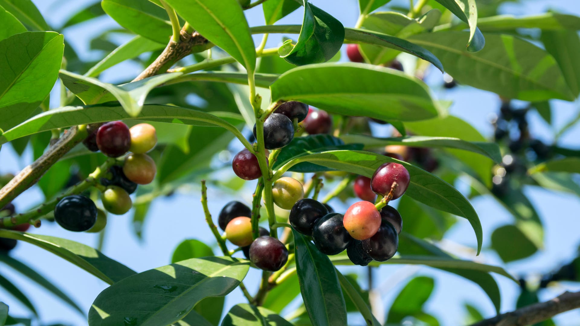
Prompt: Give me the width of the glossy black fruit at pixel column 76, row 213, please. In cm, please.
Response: 1.1 centimeters

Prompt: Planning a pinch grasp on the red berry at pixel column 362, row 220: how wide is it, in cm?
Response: 1.1 centimeters

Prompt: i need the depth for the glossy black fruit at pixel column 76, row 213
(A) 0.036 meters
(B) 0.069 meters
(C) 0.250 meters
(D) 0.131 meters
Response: C

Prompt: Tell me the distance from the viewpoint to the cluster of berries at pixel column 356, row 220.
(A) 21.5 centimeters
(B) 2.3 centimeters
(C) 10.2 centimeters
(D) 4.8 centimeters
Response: A

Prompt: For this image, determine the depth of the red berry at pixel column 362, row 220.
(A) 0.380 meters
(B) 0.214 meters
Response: B

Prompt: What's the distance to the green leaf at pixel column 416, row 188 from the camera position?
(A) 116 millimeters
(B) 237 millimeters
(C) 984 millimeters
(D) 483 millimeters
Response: B

